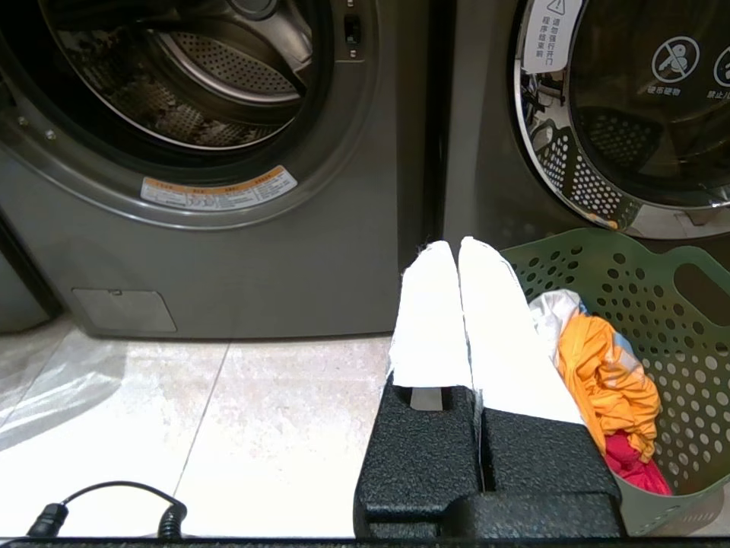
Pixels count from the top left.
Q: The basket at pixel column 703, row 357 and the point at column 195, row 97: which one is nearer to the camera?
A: the basket at pixel column 703, row 357
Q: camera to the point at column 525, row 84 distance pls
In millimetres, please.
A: about 581 mm
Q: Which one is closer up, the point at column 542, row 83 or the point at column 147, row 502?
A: the point at column 542, row 83
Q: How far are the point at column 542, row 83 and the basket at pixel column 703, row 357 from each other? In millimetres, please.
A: about 427 mm
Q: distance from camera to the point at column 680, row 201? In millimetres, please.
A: about 660 mm
